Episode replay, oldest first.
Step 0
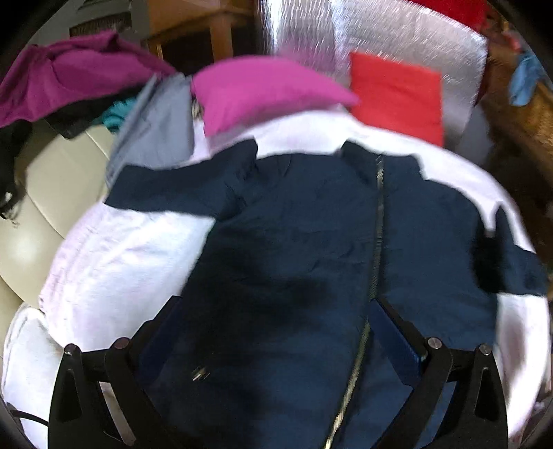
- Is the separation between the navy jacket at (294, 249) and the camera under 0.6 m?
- Yes
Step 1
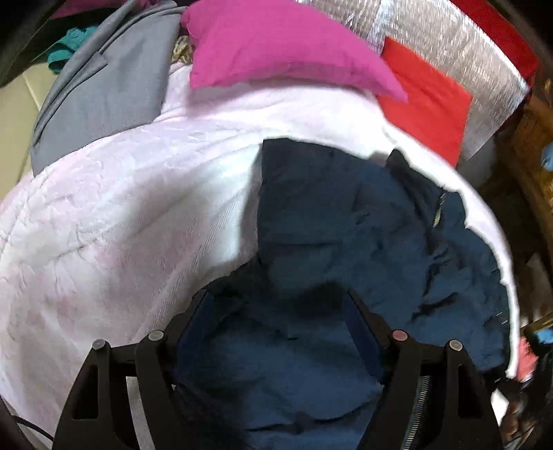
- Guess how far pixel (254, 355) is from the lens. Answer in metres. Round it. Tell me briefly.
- Approximately 0.13 m.
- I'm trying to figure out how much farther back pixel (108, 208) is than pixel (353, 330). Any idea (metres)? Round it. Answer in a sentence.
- Depth difference is 0.07 m.
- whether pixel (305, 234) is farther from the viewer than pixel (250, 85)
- No
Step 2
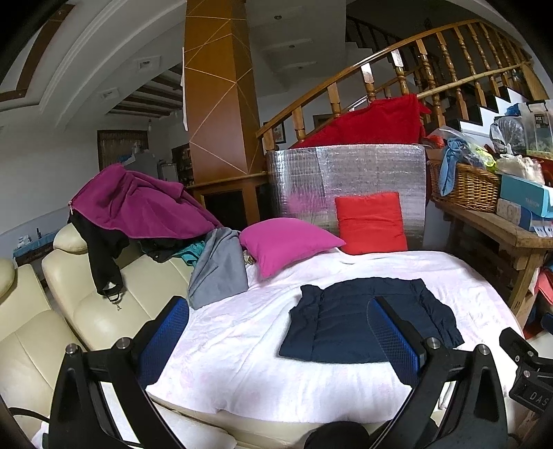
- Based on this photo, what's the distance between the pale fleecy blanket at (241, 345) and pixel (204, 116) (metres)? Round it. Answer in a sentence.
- It's about 1.21 m.
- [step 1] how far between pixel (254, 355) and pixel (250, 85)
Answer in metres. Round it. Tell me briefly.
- Around 0.37 m.
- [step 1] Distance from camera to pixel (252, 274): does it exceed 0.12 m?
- Yes
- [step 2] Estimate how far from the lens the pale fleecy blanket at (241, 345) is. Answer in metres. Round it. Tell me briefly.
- Roughly 0.55 m.
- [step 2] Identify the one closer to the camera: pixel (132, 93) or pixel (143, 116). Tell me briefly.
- Pixel (132, 93), I think.
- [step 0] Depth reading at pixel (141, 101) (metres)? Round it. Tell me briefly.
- About 0.42 m from the camera.
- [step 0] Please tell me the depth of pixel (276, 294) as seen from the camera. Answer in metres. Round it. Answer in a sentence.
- Its depth is about 0.23 m.
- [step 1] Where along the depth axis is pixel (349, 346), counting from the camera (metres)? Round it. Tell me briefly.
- Maybe 0.14 m.
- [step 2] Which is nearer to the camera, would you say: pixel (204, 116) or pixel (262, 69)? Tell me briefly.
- Pixel (204, 116).
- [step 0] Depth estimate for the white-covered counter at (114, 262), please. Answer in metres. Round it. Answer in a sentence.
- It's roughly 0.29 m from the lens.
